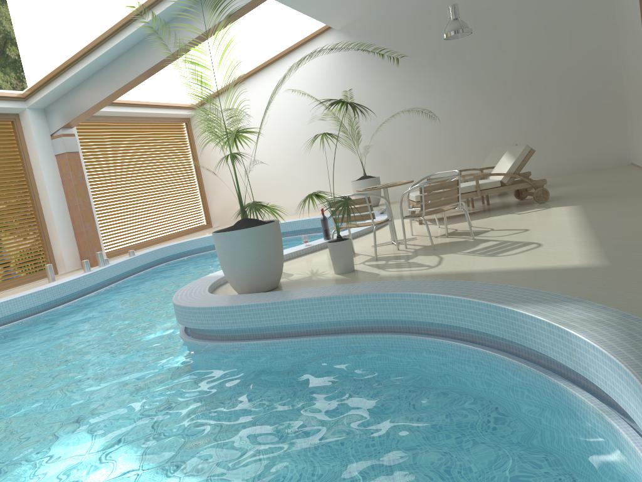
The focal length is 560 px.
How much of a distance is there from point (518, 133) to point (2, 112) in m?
10.1

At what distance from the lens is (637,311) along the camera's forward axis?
300 cm

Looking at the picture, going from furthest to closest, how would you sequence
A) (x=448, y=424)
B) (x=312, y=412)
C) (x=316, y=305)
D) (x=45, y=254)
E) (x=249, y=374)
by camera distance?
(x=45, y=254)
(x=316, y=305)
(x=249, y=374)
(x=312, y=412)
(x=448, y=424)

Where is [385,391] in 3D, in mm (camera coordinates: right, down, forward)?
(370, 864, 3201)

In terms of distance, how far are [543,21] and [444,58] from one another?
210cm

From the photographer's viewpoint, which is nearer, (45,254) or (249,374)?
(249,374)

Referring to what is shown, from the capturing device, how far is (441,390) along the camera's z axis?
10.1 ft

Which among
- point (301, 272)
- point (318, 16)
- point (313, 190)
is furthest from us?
point (313, 190)

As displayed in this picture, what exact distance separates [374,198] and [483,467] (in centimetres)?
1024

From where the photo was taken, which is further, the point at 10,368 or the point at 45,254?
the point at 45,254

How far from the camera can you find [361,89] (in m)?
13.1

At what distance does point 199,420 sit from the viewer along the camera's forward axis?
10.7ft

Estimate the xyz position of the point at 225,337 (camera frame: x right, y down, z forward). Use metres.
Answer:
(-0.84, 0.85, 4.88)

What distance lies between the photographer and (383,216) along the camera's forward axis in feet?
30.8

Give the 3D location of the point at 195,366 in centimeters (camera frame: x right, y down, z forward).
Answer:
(-96, 97, 428)

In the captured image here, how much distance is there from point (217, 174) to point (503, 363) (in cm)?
1254

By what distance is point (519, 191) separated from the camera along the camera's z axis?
8.72m

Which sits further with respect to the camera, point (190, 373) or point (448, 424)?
point (190, 373)

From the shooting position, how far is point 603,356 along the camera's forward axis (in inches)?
94.4

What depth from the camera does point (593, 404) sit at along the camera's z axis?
2608 millimetres

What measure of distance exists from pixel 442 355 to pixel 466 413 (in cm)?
83

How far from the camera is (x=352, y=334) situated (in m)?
4.33

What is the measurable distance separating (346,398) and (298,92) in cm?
1146
